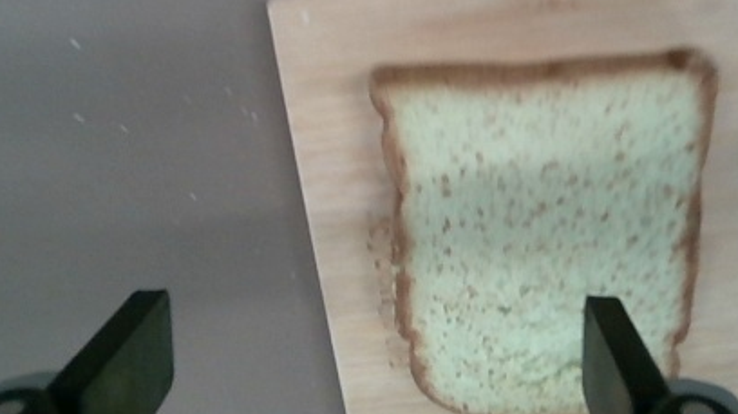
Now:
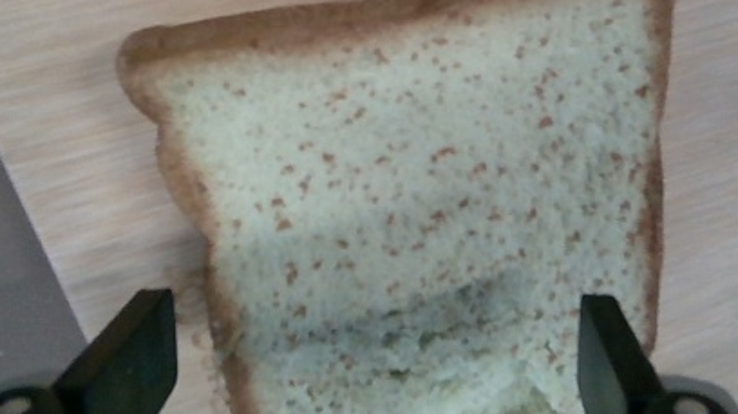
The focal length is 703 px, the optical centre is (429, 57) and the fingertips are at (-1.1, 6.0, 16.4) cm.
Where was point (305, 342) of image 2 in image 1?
[447, 272]
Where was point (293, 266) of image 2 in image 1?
[448, 221]
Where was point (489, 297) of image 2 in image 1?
[569, 269]
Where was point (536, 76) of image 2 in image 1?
[616, 126]
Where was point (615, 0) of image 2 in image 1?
[675, 84]
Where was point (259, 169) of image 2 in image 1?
[438, 156]
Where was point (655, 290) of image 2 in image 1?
[690, 291]
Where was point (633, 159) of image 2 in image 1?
[680, 193]
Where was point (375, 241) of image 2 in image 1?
[500, 215]
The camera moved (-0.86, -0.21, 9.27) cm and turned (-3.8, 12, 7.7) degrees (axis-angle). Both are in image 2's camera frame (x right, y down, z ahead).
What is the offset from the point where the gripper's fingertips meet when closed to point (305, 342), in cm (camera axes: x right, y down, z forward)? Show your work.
In image 1: (447, 272)
Lens distortion: small
With the camera's turn undone = (447, 272) rotated by (3.8, -12, -7.7) degrees = (325, 230)
Parallax in y = 230 - 342 = -112 px
Pixels from centre = 230 - 57 = 173 px
Depth = (focal length * move down - pixels from centre * move ahead) / parallax = (703 * (-0.21) - 173 * 9.27) / (-112) = (-147.63 - 1603.71) / (-112) = -1751.34 / (-112) = 15.6 cm
Right of the camera = (x - centre x) * depth / focal length = (305 - 429) * 15.6 / 703 = -2.8 cm
Down from the camera = (y - centre y) * depth / focal length = (342 - 57) * 15.6 / 703 = 6.3 cm
Offset = (right, down, depth) - fingertips = (-2.8, 6.3, 15.6) - (-1.1, 6.0, 16.4) = (-1.7, 0.3, -0.8) cm
If I closed now, would that point be between the fingertips? yes
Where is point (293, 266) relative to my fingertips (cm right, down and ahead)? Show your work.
In image 1: (448, 221)
Lens distortion: small
With the camera's turn undone = (448, 221) rotated by (3.8, -12, -7.7) degrees = (319, 180)
Parallax in y = 180 - 266 = -86 px
Pixels from centre = 180 - 57 = 123 px
Depth = (focal length * move down - pixels from centre * move ahead) / parallax = (703 * (-0.21) - 123 * 9.27) / (-86) = (-147.63 - 1140.21) / (-86) = -1287.84 / (-86) = 15.0 cm
Right of the camera = (x - centre x) * depth / focal length = (293 - 429) * 15.0 / 703 = -2.9 cm
Down from the camera = (y - centre y) * depth / focal length = (266 - 57) * 15.0 / 703 = 4.5 cm
Offset = (right, down, depth) - fingertips = (-2.9, 4.5, 15.0) - (-1.1, 6.0, 16.4) = (-1.8, -1.5, -1.4) cm
If I closed now, would that point be between the fingertips? maybe
